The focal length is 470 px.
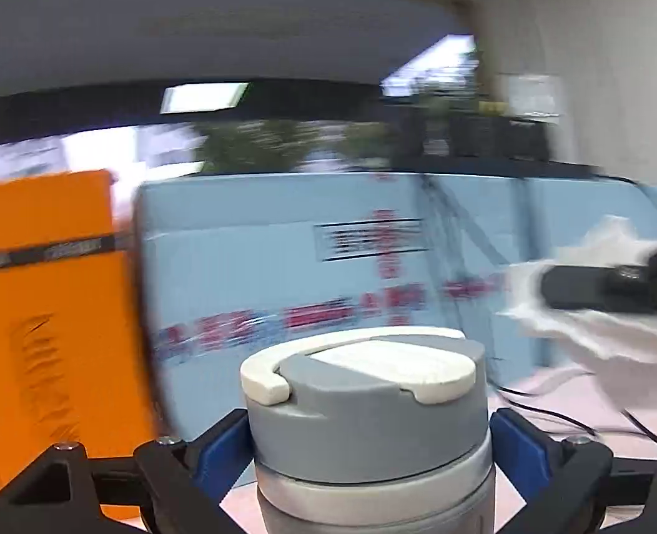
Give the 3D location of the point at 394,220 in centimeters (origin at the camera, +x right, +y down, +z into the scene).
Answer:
(6.9, -4.9, 48.8)

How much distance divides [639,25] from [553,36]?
578 millimetres

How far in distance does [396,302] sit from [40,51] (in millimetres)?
3234

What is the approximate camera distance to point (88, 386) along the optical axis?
0.315 metres

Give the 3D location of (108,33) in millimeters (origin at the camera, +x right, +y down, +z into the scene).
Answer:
(-1472, -1553, 2566)

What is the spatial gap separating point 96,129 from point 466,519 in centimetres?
379.7

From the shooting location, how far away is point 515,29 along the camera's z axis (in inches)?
98.68

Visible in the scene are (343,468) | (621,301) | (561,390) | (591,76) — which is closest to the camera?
(343,468)

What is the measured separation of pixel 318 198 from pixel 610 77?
2.353 metres

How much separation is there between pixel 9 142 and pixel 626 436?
12.721 feet

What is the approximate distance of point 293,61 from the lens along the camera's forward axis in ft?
11.707

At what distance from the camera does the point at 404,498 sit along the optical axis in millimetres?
98

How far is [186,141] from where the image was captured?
141.14 inches

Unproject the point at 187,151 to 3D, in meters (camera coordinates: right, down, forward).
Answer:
(-1.147, -0.942, 3.586)

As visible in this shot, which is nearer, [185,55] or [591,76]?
[591,76]

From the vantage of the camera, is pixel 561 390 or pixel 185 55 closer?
pixel 561 390

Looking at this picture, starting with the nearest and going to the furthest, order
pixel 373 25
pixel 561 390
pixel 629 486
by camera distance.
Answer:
pixel 629 486, pixel 561 390, pixel 373 25

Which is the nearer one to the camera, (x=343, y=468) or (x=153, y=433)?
(x=343, y=468)

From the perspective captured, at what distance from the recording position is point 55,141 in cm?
304.5

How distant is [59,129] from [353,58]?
7.904ft

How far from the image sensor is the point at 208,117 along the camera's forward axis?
12.036ft

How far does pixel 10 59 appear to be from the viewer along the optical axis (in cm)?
239.7

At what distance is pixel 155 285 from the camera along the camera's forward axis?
364 mm
